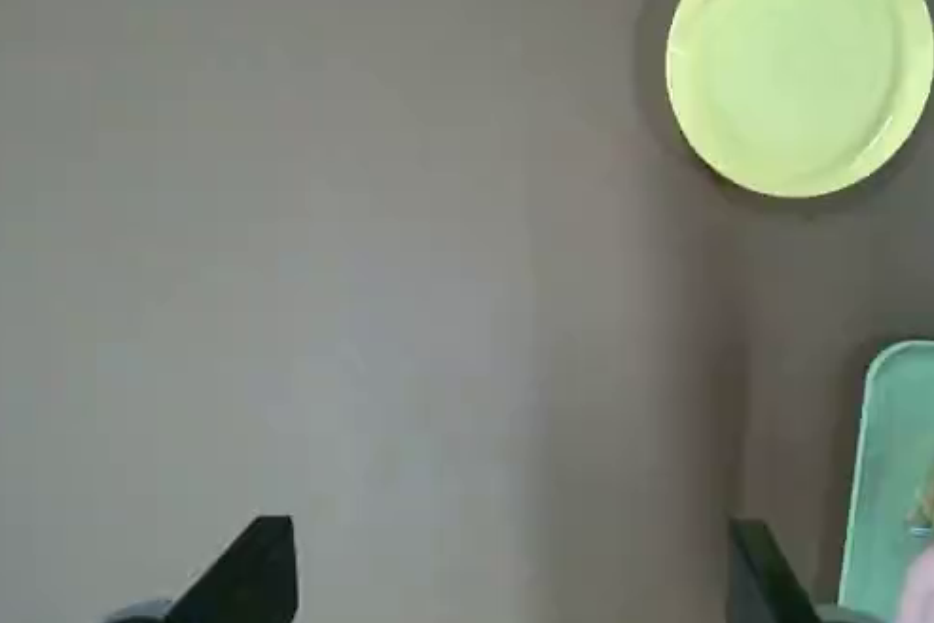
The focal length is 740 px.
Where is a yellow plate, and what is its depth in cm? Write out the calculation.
Location: (802, 35)
Edges: (667, 59), (933, 59)
Size in the image = 933 − 667 = 266 px
Actual size ≈ 18.4 cm
Distance = focal length × actual size / size in the image = 740 × 18.4 / 266 = 51.2 cm
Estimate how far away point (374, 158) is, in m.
0.54
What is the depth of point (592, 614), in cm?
58.5
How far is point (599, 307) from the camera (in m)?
0.55
